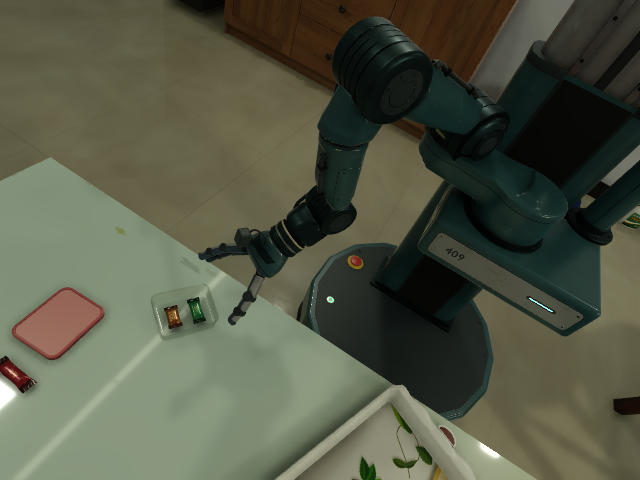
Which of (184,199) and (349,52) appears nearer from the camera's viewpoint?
(349,52)

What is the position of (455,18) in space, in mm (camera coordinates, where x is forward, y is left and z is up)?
(1687, -589, 962)

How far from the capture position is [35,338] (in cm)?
59.7

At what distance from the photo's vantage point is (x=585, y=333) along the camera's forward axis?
152.6 centimetres

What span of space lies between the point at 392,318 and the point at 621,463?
2.995ft

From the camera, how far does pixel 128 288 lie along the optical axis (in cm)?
69.5

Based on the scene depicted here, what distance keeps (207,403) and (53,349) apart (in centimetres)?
24.8

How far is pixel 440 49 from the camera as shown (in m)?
1.79

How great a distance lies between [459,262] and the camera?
644 mm

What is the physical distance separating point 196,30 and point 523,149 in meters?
2.14

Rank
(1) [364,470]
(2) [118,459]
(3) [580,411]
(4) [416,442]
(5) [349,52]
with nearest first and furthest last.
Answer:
(5) [349,52], (2) [118,459], (1) [364,470], (4) [416,442], (3) [580,411]

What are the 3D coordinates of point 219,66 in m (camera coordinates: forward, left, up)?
(2.044, 0.529, 0.913)

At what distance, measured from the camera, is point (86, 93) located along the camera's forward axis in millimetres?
1630

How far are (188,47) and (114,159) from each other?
0.97 m

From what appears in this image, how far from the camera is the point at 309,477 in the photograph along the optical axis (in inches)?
22.87

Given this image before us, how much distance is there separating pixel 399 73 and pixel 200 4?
2402 millimetres

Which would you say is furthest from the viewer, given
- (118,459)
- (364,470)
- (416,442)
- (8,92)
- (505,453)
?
(8,92)

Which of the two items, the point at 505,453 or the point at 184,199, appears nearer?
the point at 505,453

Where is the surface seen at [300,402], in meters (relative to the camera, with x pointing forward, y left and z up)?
(0.650, 0.033, -0.272)

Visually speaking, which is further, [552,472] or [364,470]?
[552,472]

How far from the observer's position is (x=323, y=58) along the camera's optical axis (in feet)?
6.81

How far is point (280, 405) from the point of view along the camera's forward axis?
2.094 ft

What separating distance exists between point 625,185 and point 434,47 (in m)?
1.41
